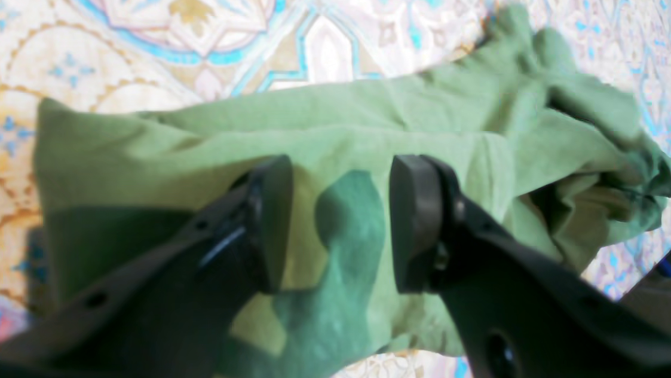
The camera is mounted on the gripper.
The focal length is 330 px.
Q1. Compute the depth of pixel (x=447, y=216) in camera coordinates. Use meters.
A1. ~0.08 meters.

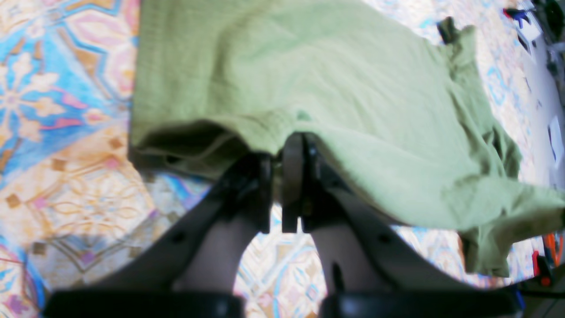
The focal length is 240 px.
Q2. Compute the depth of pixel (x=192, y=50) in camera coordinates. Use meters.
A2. ~0.21 meters.

